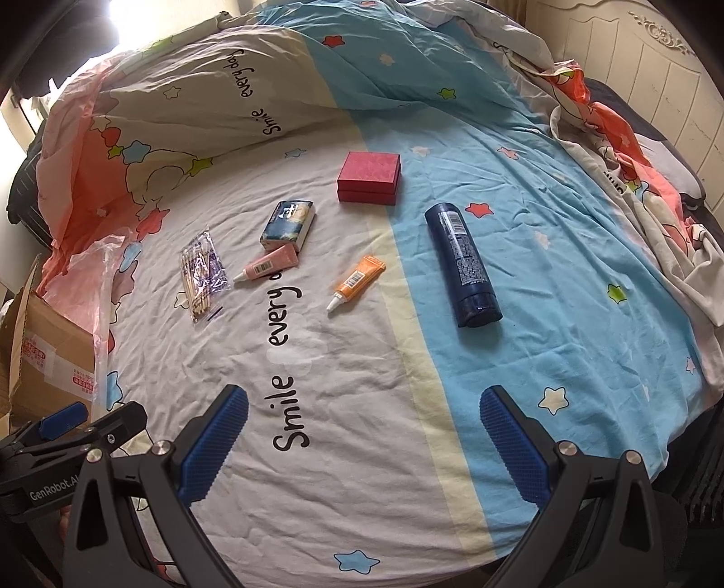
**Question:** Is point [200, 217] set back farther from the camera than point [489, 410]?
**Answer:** Yep

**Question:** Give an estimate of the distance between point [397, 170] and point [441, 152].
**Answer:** Roughly 0.118 m.

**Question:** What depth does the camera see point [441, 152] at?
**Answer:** Its depth is about 0.361 m.

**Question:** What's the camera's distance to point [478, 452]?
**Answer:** Somewhere near 0.192 m.

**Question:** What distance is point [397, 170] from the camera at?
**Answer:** Approximately 0.306 m.

